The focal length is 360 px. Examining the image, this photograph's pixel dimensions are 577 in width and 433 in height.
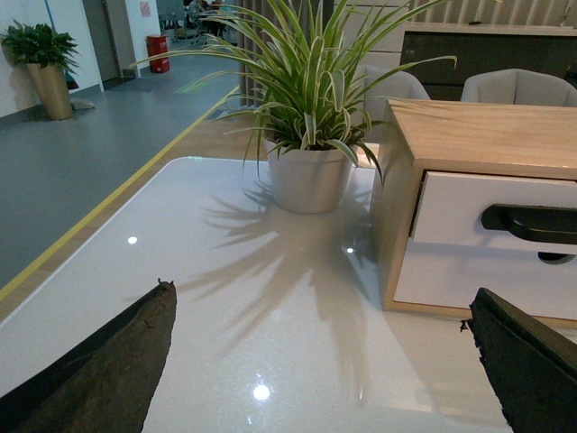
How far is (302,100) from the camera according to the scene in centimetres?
56.4

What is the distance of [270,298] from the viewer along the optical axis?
1.595 ft

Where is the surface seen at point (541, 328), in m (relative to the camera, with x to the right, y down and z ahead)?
(0.057, 0.024, 0.081)

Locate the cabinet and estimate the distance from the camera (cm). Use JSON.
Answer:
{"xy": [478, 135], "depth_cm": 41.7}

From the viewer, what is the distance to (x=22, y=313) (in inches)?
17.85

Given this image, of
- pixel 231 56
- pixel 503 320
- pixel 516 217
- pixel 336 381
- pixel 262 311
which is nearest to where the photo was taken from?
pixel 503 320

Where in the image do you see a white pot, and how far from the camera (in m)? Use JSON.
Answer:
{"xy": [308, 180], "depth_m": 0.625}

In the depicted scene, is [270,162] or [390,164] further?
[270,162]

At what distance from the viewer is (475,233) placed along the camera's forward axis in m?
0.37

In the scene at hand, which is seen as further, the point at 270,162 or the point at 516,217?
the point at 270,162

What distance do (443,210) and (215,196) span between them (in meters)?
0.48

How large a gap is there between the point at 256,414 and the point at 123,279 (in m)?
0.29

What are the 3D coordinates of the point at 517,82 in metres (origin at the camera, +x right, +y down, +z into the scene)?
(0.833, -0.504, 1.291)

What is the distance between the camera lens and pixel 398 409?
35.4 cm

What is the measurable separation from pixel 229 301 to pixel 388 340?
207 mm

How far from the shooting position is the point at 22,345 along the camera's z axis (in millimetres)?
414

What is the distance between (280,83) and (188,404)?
1.519 feet

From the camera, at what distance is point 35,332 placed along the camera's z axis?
430 millimetres

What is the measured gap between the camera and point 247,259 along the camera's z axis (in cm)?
55.9

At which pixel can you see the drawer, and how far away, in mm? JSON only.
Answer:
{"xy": [451, 213], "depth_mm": 360}
